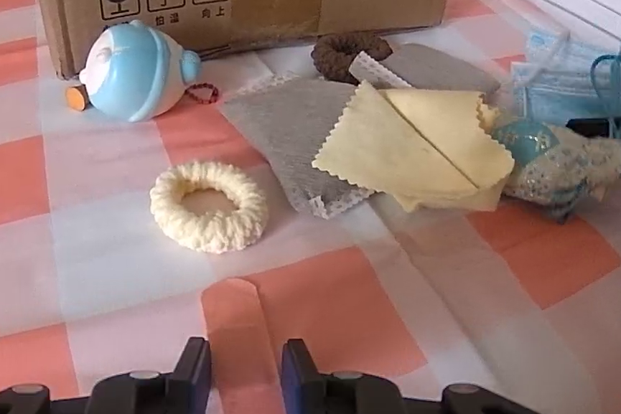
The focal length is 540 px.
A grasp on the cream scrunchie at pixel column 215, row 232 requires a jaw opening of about 4.4 centimetres.
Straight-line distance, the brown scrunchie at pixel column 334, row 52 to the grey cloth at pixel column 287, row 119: 7.8 centimetres.
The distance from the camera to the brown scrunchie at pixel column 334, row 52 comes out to 28.4 centimetres.
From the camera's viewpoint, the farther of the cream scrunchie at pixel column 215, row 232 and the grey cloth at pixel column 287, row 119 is the grey cloth.
